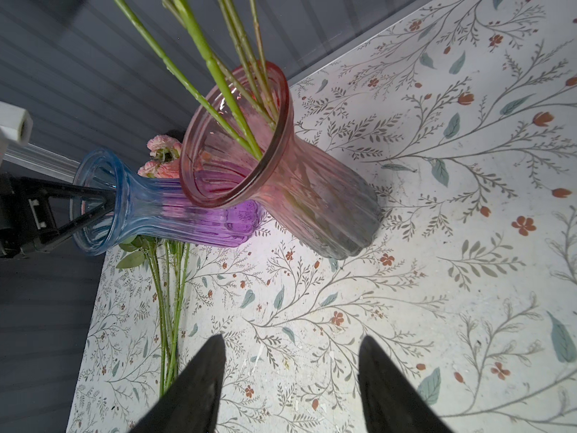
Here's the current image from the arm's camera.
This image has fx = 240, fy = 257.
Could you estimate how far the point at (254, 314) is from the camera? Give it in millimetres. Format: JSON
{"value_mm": 371}
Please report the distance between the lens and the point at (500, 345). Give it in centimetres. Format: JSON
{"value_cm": 21.5}
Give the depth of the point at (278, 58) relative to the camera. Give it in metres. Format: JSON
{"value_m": 0.459}
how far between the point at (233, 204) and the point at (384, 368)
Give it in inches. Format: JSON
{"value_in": 4.1}
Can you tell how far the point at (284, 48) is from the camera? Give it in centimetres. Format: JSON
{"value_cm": 44.2}
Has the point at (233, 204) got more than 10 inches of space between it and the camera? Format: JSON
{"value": false}
